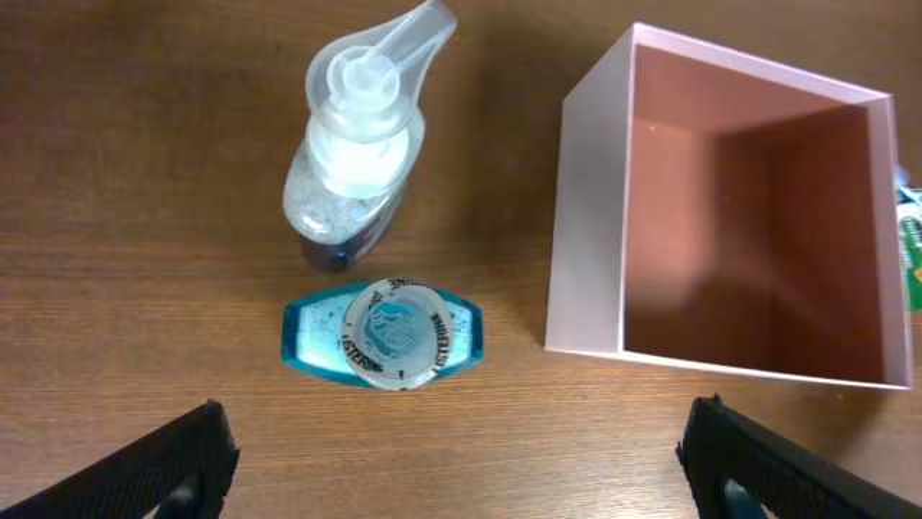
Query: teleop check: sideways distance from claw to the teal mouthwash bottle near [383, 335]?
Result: Left by 21 millimetres
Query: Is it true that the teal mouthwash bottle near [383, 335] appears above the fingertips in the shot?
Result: Yes
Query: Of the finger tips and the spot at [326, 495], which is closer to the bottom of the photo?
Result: The spot at [326, 495]
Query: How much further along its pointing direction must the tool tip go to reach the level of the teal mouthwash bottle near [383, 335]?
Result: 35 millimetres
